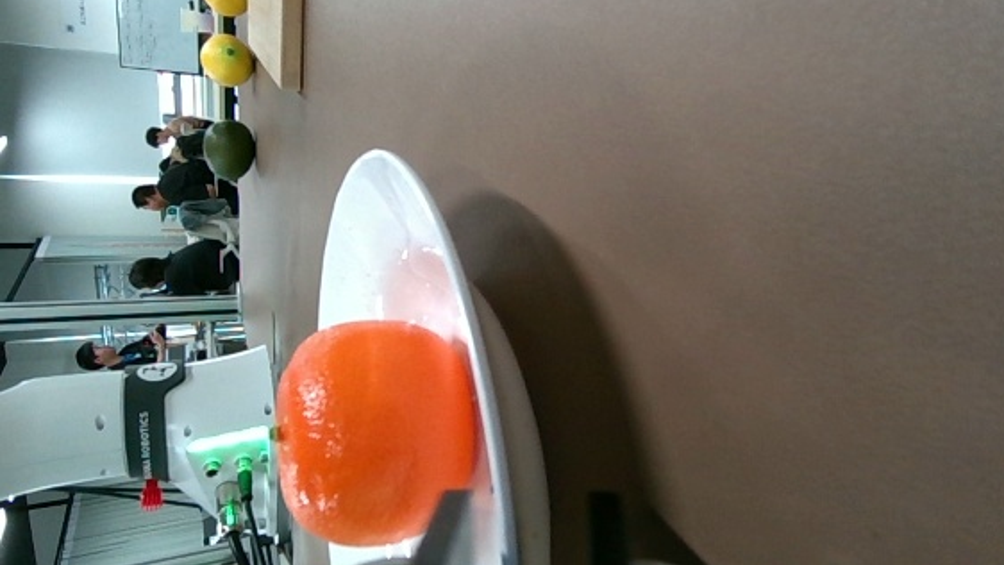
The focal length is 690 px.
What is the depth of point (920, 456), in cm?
9.2
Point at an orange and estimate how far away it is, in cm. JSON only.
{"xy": [376, 394], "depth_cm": 19.7}
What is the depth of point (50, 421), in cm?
64.0
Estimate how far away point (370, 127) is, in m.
0.361
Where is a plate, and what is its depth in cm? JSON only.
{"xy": [390, 265], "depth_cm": 25.7}
